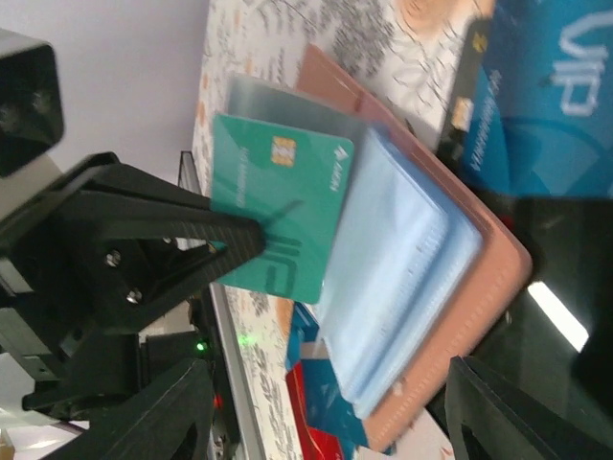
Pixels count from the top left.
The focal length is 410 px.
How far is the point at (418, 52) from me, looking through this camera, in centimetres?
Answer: Approx. 14.2 centimetres.
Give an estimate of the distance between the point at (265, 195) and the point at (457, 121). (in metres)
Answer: Approx. 0.079 metres.
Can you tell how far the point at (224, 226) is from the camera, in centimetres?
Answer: Approx. 17.2 centimetres.
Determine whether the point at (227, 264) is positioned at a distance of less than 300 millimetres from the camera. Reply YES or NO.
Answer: YES.
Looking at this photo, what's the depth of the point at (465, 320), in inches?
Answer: Approx. 4.6 inches.
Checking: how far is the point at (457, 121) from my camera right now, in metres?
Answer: Approx. 0.126 metres.
